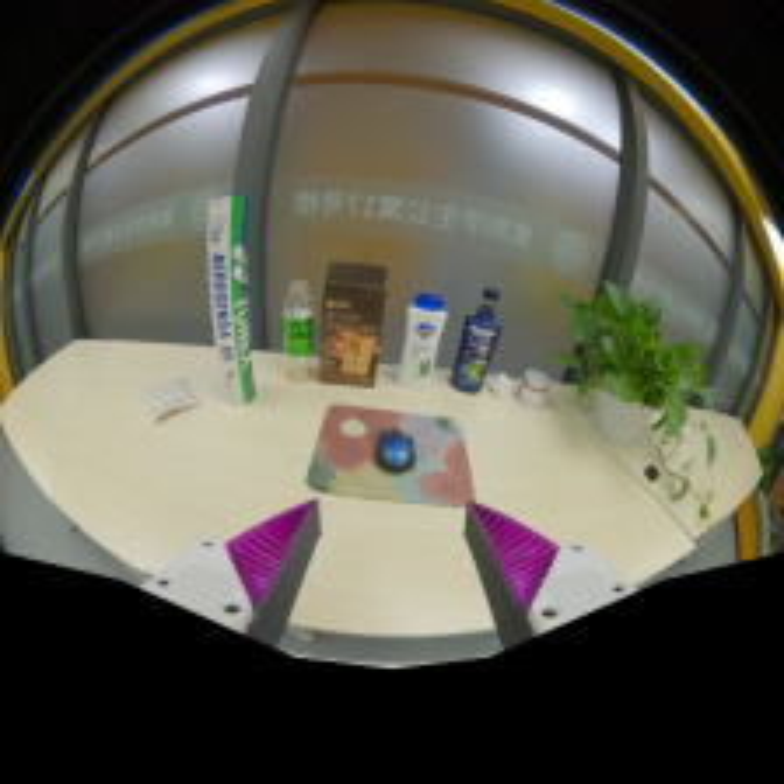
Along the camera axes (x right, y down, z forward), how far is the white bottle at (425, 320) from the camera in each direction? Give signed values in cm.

[6.3, -13.7, 58.1]

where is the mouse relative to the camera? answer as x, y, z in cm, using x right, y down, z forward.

[0.7, 9.5, 46.1]

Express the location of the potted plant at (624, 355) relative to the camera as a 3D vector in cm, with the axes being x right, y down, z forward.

[48.7, -7.5, 50.1]

